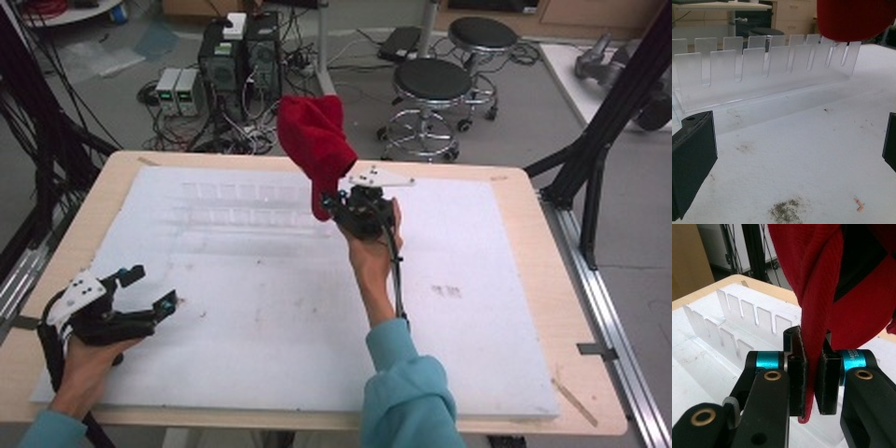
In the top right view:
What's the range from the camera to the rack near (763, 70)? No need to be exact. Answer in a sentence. That's 26 cm.
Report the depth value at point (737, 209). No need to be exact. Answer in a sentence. It's about 14 cm away.
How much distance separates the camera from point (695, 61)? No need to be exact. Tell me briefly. Depth: 21 cm.
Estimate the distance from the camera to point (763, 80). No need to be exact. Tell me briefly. Estimated at 27 cm.
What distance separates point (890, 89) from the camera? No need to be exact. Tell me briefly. Estimated at 36 cm.
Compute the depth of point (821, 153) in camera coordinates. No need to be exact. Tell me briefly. Around 20 cm.
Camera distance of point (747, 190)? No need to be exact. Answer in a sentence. That's 15 cm.
